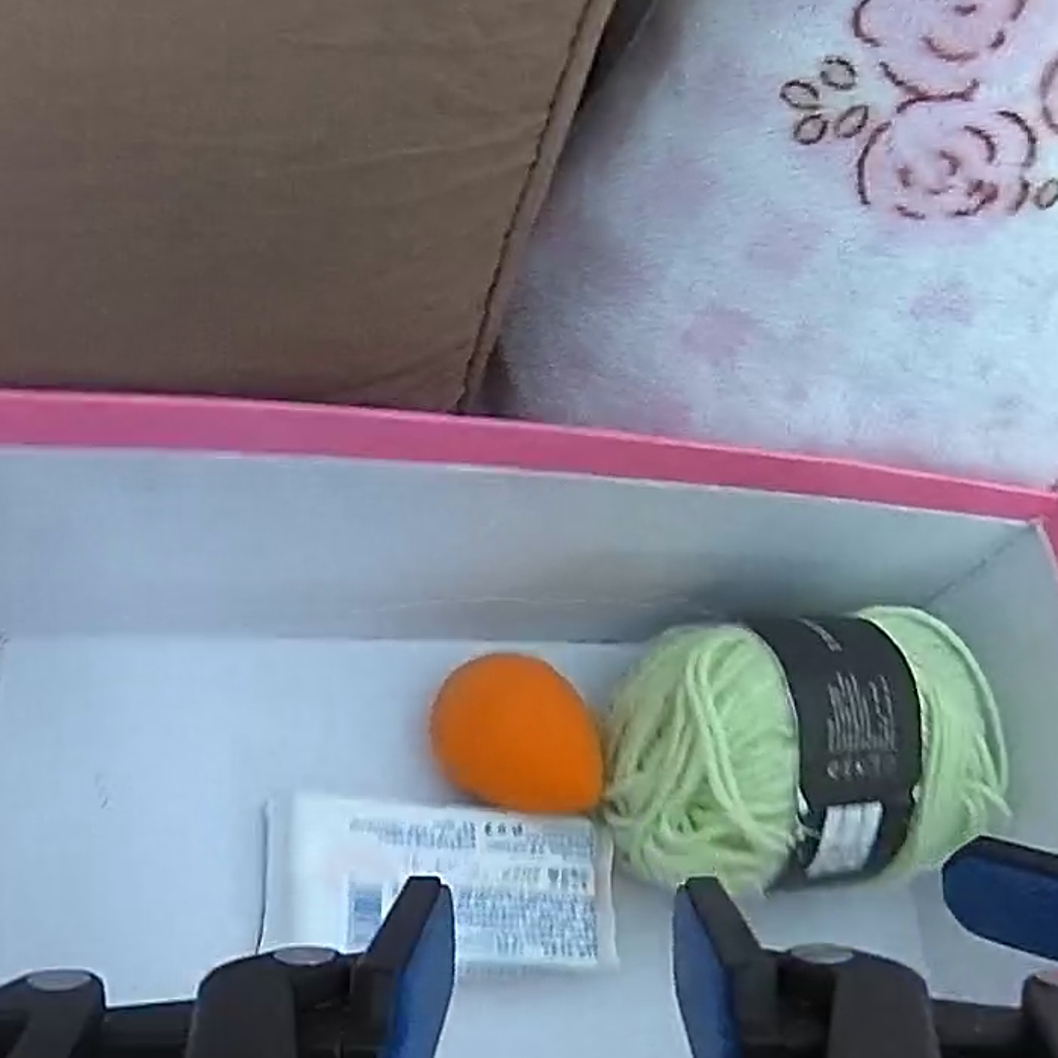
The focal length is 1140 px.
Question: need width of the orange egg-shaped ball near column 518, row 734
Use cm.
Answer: 4.6

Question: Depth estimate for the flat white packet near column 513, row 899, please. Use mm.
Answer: 287

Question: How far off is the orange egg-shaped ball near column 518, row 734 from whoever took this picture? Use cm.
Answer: 29.2

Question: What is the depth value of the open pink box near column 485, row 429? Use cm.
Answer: 23.7

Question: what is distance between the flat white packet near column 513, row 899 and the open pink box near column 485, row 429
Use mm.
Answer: 122

